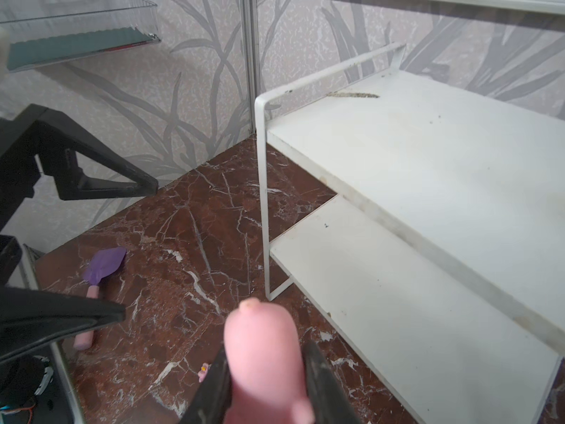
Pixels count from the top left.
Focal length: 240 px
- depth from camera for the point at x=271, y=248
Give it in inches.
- 13.2 in
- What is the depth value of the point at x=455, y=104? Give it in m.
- 0.236 m
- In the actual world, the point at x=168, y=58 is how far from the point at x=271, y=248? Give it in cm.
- 53.8 cm
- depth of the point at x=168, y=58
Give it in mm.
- 572 mm
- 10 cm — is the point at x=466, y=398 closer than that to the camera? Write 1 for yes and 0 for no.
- 0
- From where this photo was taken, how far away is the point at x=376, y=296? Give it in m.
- 0.295 m
